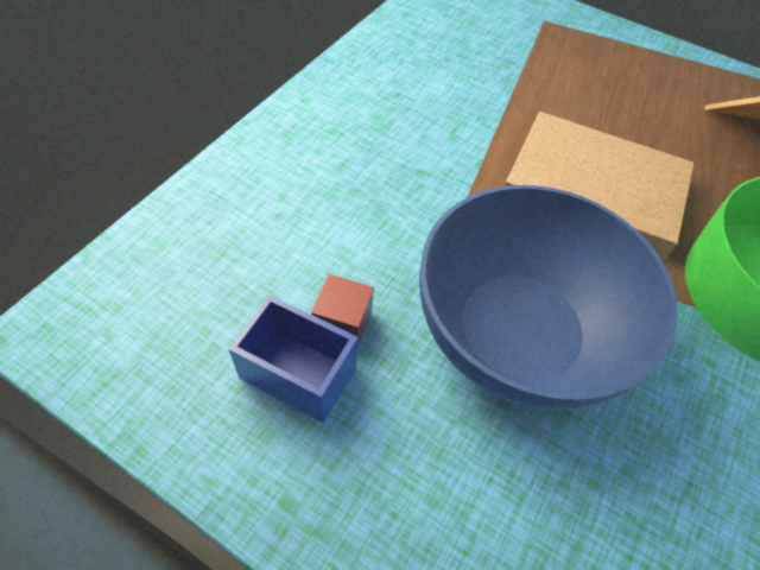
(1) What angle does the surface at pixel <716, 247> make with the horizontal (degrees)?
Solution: 88 deg
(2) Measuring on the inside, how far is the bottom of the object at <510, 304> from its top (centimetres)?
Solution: 7.4 centimeters
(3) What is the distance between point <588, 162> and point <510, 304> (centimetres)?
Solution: 19.2 centimeters
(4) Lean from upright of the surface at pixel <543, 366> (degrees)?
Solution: 90 deg
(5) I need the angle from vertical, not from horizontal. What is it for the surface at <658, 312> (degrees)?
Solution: 9 deg
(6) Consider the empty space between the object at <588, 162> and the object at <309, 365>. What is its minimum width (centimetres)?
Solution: 24.4 centimeters
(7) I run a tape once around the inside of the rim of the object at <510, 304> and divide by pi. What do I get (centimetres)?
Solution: 19.3 centimeters
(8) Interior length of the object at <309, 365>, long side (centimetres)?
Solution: 7.1 centimeters
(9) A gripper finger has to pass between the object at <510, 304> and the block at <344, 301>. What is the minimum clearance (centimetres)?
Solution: 4.0 centimeters
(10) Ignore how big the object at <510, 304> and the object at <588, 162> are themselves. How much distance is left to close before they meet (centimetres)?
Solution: 4.5 centimeters
